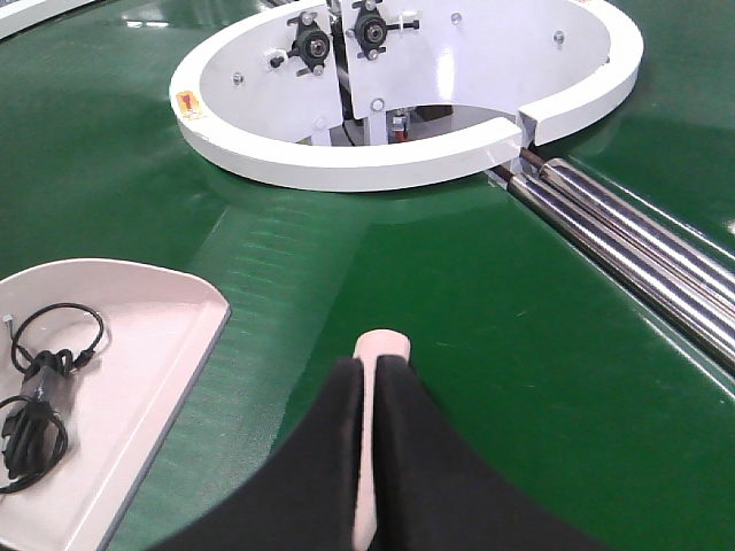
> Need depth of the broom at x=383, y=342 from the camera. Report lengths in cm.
37.9 cm.
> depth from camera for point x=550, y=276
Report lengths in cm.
48.9 cm.
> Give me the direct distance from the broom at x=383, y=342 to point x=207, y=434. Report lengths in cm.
14.4 cm.
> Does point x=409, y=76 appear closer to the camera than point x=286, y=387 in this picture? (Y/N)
N.
